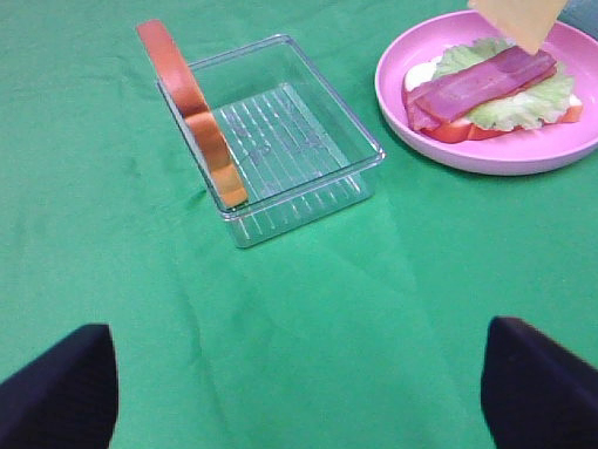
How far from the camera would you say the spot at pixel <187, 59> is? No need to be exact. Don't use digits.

sixty-one centimetres

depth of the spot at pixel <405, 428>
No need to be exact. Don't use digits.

thirty-five centimetres

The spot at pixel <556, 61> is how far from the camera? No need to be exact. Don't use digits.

fifty centimetres

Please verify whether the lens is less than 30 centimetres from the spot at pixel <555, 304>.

no

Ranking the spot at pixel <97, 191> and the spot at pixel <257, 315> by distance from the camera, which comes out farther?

the spot at pixel <97, 191>

